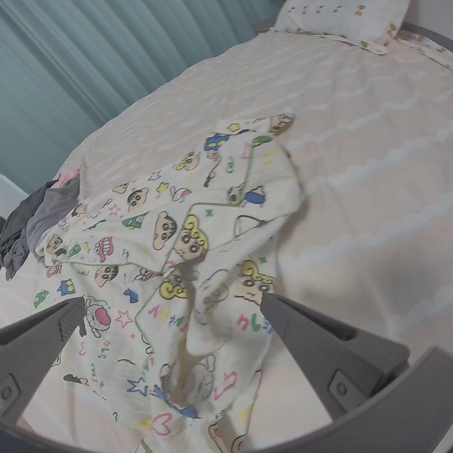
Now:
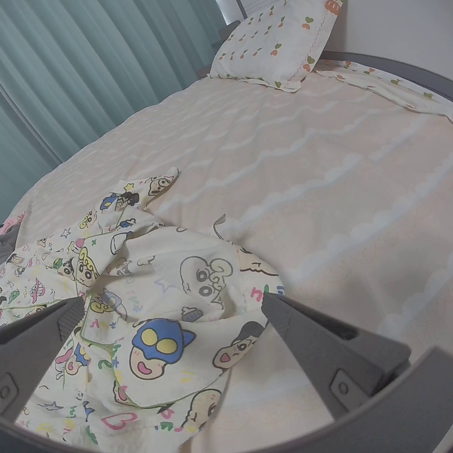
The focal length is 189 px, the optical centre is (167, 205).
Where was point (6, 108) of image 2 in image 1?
[49, 67]
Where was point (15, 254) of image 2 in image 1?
[82, 204]
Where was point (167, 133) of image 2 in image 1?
[253, 80]
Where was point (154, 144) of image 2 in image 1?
[241, 90]
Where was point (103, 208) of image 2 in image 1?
[208, 149]
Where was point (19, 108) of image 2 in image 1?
[63, 66]
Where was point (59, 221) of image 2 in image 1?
[136, 168]
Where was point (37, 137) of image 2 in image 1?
[83, 95]
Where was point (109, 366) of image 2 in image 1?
hidden
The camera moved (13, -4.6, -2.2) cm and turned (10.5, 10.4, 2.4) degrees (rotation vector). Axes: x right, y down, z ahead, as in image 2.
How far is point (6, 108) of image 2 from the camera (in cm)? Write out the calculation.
In image 1: (49, 67)
Lens distortion: too large to triangulate
Depth ≈ 113.3 cm
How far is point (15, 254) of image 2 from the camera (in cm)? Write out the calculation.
In image 1: (82, 204)
Lens distortion: too large to triangulate
Depth ≈ 41.8 cm
